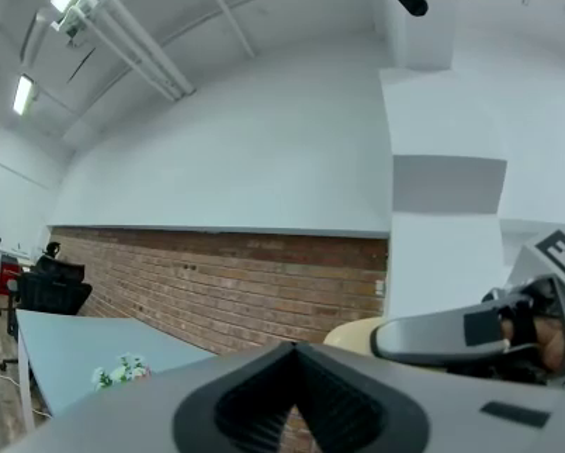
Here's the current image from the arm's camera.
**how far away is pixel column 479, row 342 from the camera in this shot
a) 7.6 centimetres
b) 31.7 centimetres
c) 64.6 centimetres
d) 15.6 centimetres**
a

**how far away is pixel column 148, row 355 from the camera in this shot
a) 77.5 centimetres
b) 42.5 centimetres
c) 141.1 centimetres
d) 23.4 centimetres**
a

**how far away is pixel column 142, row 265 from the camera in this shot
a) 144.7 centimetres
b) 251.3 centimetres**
a

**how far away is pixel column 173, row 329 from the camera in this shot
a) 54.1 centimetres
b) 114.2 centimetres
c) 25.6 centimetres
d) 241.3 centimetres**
b

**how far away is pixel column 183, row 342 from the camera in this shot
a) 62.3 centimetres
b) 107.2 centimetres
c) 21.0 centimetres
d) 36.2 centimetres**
b

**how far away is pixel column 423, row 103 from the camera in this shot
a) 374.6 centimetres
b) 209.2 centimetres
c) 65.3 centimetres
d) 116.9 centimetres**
c

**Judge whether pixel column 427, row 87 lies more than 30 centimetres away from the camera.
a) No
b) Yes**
b

